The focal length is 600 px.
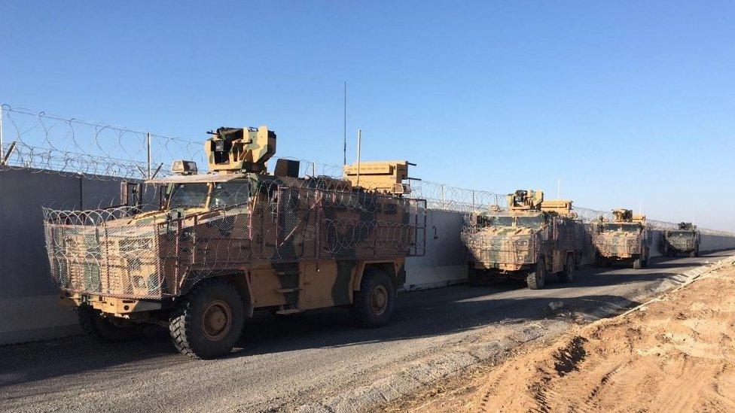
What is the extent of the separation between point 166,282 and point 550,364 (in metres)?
4.48

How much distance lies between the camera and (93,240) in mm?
7168

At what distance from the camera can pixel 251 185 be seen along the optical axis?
831 centimetres

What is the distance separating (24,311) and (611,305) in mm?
11468

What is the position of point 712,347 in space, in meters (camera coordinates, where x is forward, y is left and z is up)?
(8.31, -4.80, -1.96)

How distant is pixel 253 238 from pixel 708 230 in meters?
66.6

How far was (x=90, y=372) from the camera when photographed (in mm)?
6598

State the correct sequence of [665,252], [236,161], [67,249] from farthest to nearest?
[665,252] > [236,161] > [67,249]

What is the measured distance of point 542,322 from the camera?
34.7 ft

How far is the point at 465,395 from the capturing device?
19.4ft

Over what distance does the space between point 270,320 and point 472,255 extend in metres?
7.97

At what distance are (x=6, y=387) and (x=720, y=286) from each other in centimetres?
1687

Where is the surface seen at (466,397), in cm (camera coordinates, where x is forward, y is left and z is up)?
(580, -96, -185)

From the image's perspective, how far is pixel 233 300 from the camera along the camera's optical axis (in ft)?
24.5

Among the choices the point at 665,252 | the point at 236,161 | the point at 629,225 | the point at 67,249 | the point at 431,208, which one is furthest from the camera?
the point at 665,252

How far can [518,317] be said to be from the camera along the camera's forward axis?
11.0 m

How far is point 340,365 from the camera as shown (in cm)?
707

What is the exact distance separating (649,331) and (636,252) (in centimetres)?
1736

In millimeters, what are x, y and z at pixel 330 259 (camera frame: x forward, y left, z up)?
(9070, 554, -800)

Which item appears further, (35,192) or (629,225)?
(629,225)

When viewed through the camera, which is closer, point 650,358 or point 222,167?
point 650,358

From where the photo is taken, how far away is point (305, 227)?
861cm
